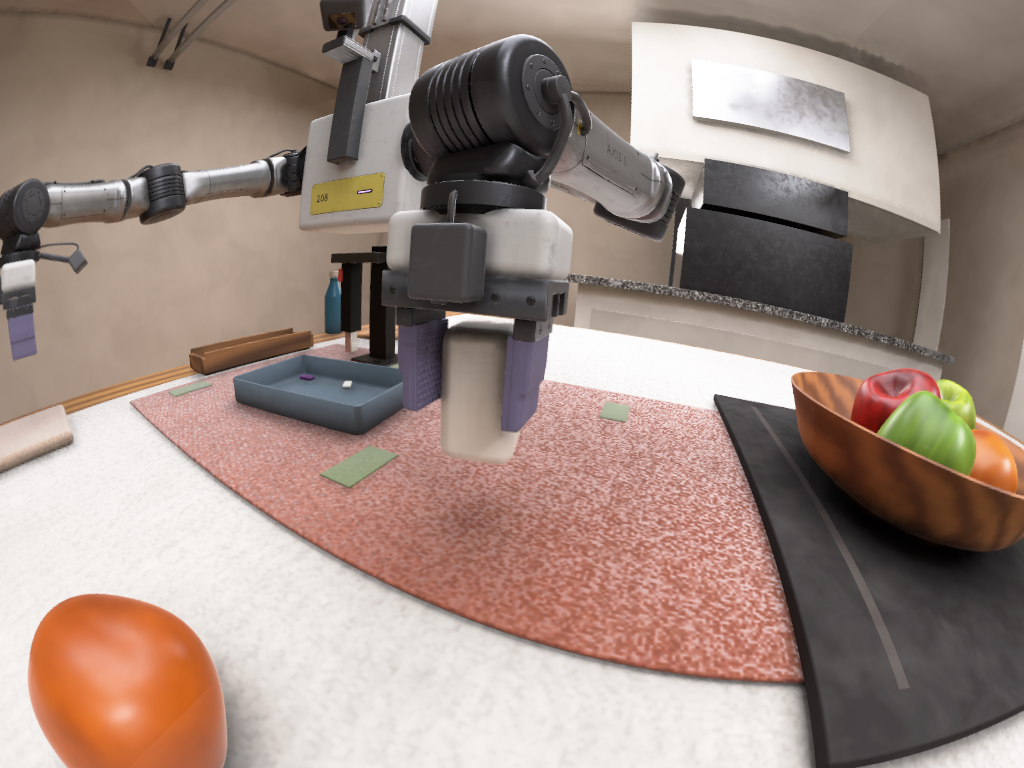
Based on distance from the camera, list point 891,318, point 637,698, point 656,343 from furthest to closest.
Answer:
point 891,318 → point 656,343 → point 637,698

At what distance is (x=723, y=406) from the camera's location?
535 millimetres

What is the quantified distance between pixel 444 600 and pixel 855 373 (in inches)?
85.49

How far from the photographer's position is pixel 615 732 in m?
0.12

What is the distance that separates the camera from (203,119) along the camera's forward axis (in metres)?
1.64

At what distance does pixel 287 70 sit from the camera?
2082 millimetres

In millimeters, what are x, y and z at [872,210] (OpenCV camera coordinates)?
(1930, -929, 1268)

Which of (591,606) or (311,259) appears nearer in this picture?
(591,606)

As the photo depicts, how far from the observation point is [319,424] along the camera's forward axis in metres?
0.38

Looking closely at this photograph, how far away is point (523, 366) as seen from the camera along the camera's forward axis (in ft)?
0.64

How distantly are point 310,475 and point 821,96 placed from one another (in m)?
2.50

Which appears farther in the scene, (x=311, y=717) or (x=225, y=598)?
(x=225, y=598)

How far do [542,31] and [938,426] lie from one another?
2985 millimetres

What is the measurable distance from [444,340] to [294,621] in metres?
0.19

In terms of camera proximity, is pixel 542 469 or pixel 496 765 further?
pixel 542 469

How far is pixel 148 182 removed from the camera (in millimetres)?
394

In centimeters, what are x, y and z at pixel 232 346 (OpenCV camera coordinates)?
(-49.9, -6.7, 56.2)

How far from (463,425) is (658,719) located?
201 millimetres

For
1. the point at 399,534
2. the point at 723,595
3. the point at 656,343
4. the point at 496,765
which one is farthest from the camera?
the point at 656,343

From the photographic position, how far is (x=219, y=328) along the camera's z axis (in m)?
2.32

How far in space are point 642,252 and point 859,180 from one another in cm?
191.8

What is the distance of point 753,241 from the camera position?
1514mm

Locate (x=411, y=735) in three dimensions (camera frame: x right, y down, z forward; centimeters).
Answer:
(-4.3, 14.9, 11.2)
